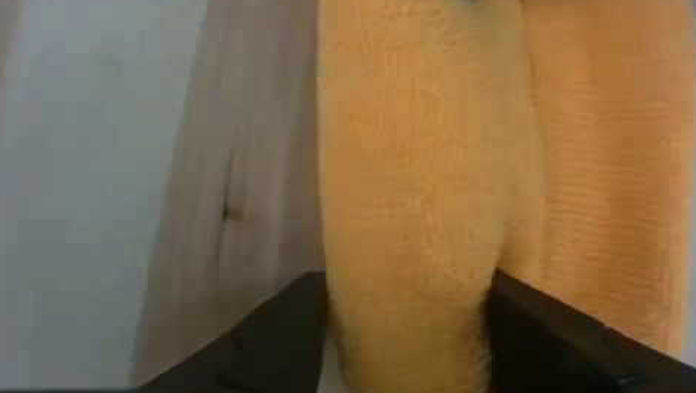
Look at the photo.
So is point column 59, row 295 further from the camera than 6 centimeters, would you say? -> yes
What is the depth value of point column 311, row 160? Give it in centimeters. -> around 9.9 centimeters
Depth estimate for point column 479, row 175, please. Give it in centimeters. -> around 9.5 centimeters
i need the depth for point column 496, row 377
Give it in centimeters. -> around 9.2 centimeters
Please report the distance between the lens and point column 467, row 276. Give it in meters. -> around 0.091 meters
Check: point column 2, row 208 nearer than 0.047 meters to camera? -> no
